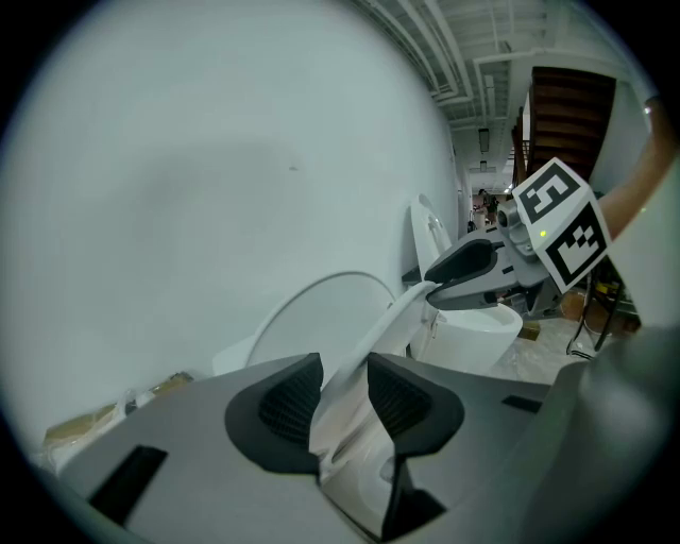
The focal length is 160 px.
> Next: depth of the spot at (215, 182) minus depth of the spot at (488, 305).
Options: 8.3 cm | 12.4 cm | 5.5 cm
12.4 cm
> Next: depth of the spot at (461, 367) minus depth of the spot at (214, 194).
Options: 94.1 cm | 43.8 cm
43.8 cm
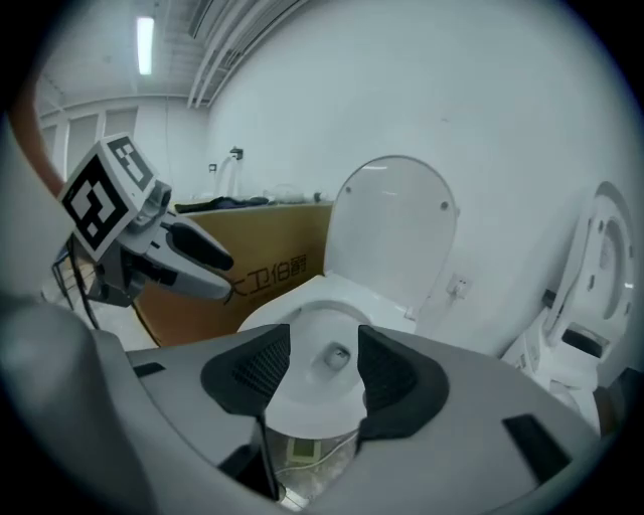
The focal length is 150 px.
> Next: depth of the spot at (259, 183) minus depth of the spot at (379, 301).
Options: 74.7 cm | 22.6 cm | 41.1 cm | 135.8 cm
74.7 cm
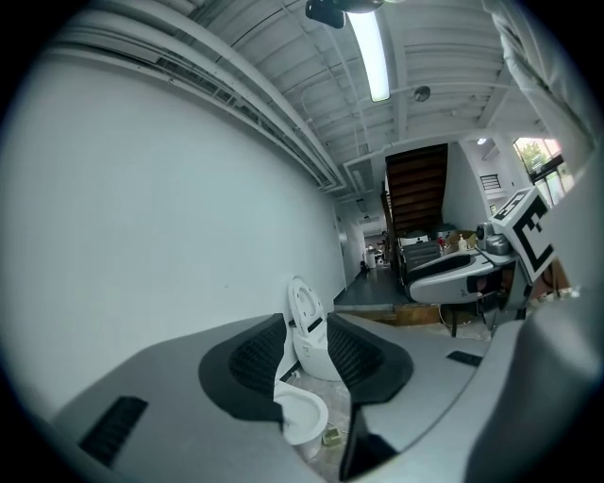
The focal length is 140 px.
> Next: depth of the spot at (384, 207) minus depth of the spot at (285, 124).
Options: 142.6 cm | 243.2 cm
243.2 cm
